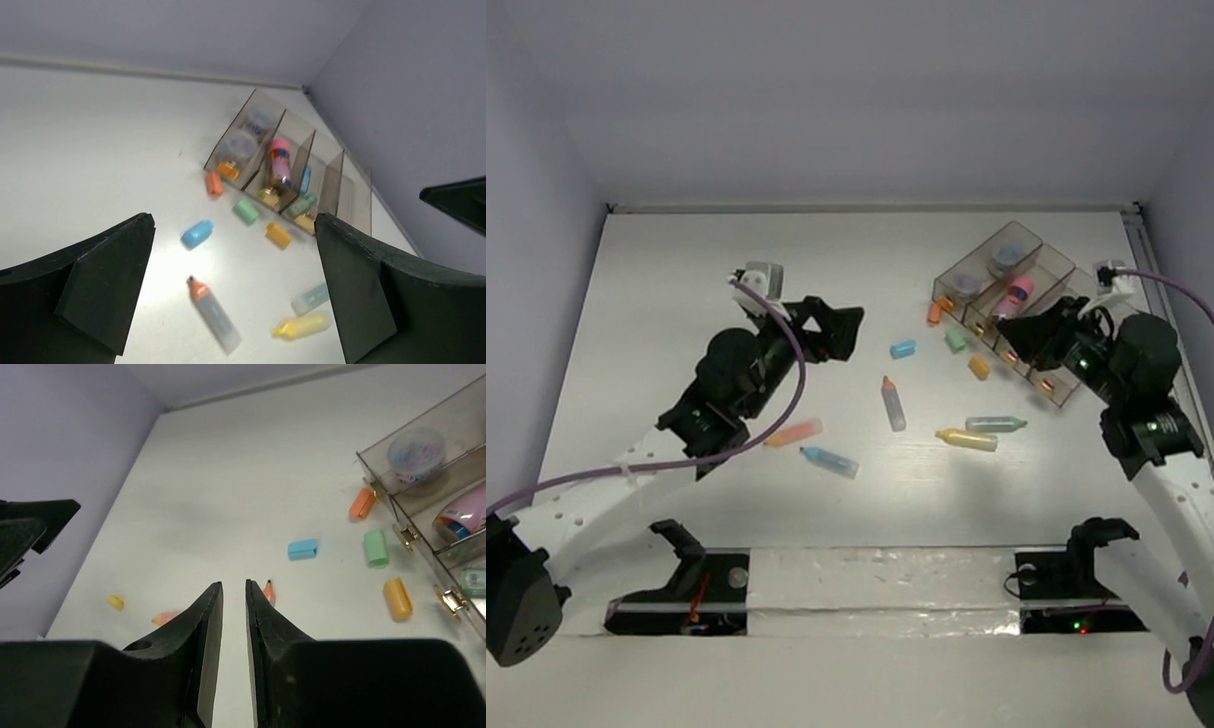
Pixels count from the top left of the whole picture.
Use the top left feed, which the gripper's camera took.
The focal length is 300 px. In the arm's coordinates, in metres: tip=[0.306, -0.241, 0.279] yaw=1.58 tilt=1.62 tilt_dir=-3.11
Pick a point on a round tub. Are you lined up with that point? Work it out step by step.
Round tub: pixel (239, 143)
Where the gripper would land if it went straight down: (135, 344)
Error right in the image ≈ 0.087 m
Error up in the image ≈ 0.304 m
Image right, in the arm's axes = (cos(yaw), sin(yaw)) = (cos(1.58), sin(1.58)) = (-0.009, 1.000)
Image up, in the arm's axes = (-sin(yaw), cos(yaw)) = (-1.000, -0.009)
Move = error right × image right + error up × image up = 0.087 × (-0.009, 1.000) + 0.304 × (-1.000, -0.009) = (-0.305, 0.084) m
Goal = tip + move = (0.306, -0.241) + (-0.305, 0.084) = (0.001, -0.157) m
Distance to move = √((-0.305)² + 0.084²) = 0.316 m
Lined up (within 0.02 m)? 0.316 ≥ 0.02, so no
